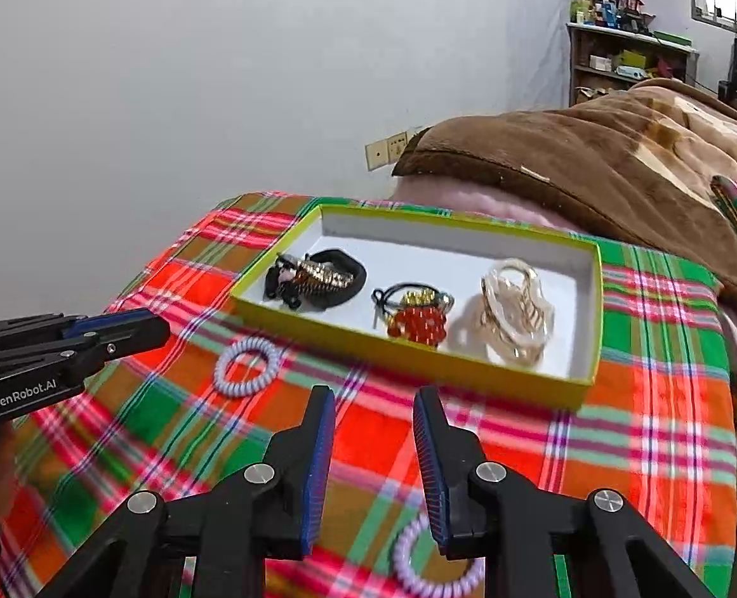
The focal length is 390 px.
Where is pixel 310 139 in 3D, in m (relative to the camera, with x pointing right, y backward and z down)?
(-0.168, -1.048, -0.458)

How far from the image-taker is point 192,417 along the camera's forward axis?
0.258 meters

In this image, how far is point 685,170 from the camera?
0.493 metres

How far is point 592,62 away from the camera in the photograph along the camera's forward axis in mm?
1619

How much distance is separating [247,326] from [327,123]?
913 millimetres

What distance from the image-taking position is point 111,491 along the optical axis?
21.0cm

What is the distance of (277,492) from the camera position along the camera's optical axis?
77 millimetres

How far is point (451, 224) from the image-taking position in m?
0.347

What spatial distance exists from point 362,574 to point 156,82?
3.161 ft

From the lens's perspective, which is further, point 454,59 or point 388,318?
point 454,59

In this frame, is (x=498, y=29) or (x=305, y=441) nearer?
(x=305, y=441)

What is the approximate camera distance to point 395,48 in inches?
41.84

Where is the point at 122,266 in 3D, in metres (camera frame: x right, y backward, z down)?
(-0.623, -0.848, -0.083)

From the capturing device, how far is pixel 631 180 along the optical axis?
454mm

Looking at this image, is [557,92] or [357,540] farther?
[557,92]

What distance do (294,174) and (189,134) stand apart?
337mm

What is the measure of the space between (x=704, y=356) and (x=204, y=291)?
1.484 ft

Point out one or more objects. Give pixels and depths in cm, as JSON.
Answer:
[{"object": "yellow-rimmed tray", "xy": [583, 382], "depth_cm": 19.6}]
